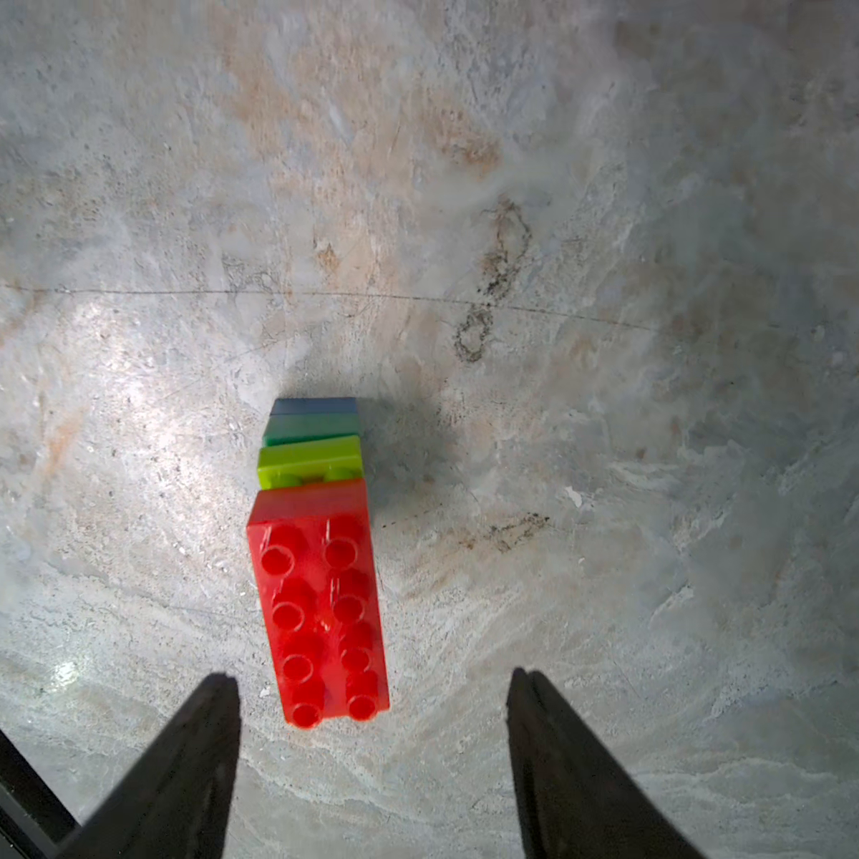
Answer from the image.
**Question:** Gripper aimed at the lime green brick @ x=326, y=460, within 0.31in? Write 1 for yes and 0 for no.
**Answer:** 0

